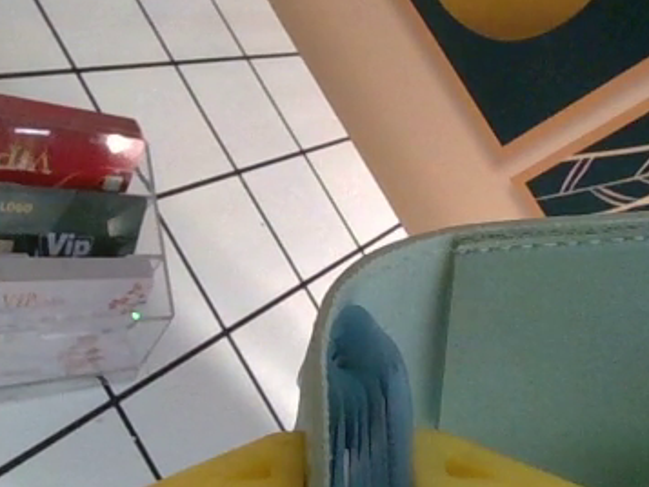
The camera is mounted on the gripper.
Report the depth value at the point at (519, 177). Answer: Close to 0.71 metres.
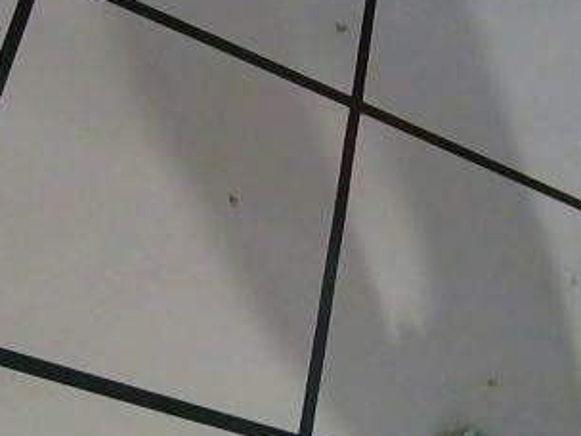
Report the depth value at the point at (478, 41). Answer: Close to 0.27 metres.
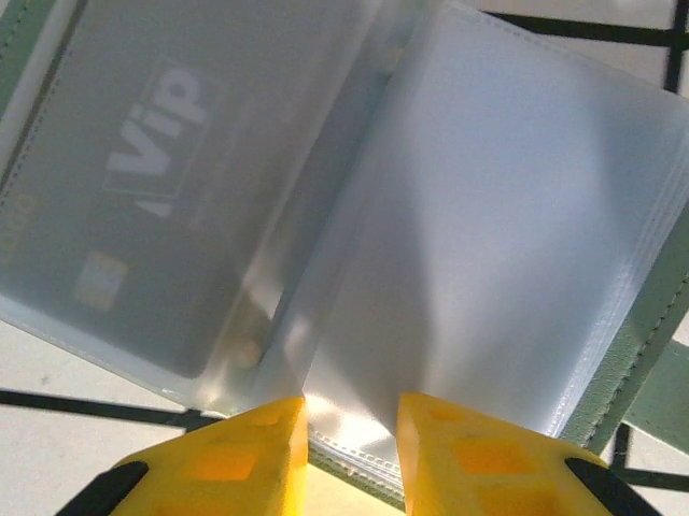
Report the depth value at the point at (313, 433). Answer: Close to 0.09 metres.
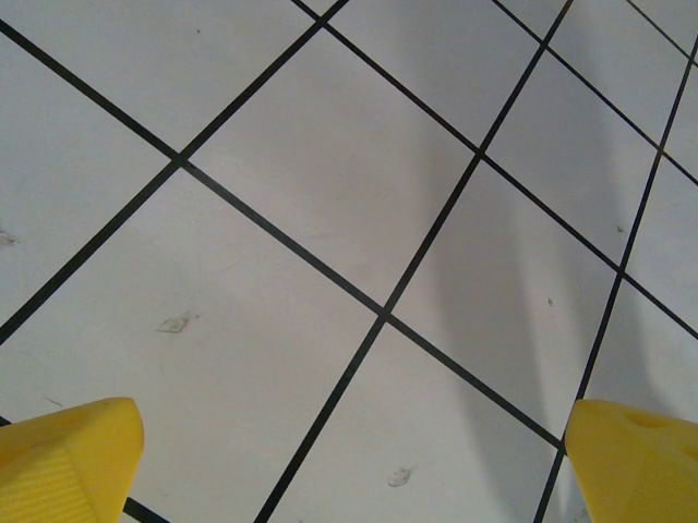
Report the depth value at the point at (264, 60). Answer: Close to 0.19 metres.
